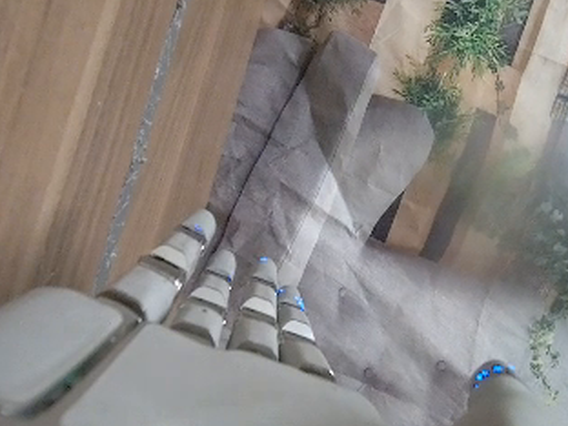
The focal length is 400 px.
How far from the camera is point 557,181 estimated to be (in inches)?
20.88

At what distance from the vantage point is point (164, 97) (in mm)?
299

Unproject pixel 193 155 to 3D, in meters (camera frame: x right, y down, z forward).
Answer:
(-0.090, -0.052, 0.414)

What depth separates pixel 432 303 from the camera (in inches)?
21.32

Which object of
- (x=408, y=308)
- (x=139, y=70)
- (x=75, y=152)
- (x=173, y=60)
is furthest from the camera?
(x=408, y=308)

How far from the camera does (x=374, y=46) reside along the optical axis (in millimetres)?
545

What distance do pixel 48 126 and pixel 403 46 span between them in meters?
0.477

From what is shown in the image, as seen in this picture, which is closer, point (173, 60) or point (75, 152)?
point (75, 152)

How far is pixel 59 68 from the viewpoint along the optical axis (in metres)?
0.177

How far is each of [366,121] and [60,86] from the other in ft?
1.386

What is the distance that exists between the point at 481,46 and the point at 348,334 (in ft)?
1.293

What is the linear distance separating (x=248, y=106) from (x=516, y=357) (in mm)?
482

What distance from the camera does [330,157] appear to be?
563 mm

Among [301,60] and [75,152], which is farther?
[301,60]

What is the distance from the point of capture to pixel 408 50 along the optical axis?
0.544 m

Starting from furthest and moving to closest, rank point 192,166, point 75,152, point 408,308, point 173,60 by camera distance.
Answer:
point 408,308, point 192,166, point 173,60, point 75,152

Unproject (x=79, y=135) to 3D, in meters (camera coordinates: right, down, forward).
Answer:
(-0.099, -0.034, 0.202)

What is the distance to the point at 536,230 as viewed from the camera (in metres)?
0.518

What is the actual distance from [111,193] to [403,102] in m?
0.403

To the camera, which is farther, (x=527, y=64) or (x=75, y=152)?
(x=527, y=64)

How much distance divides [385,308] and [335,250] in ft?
0.320

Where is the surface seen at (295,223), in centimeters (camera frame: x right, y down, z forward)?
(1.6, 1.4, 53.6)

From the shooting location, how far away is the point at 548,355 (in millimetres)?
540
